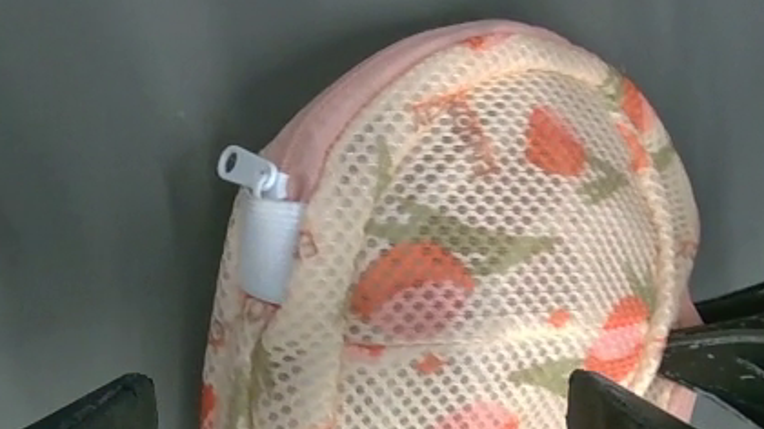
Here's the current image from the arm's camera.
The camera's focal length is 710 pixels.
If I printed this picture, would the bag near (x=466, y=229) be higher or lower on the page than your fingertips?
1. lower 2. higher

2.

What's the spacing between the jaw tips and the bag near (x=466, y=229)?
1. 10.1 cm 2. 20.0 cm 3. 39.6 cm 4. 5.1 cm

4.

